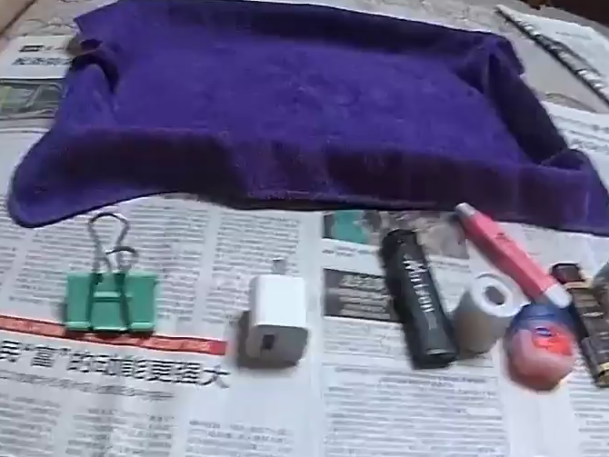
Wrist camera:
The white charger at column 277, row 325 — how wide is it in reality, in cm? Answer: 2.5 cm
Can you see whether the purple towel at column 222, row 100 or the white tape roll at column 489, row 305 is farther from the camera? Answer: the purple towel
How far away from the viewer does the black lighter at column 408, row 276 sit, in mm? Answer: 277 mm
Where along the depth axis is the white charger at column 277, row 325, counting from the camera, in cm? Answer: 23.2 cm
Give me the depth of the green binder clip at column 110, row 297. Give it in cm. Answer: 24.4 cm
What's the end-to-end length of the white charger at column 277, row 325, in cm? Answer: 4.3 cm
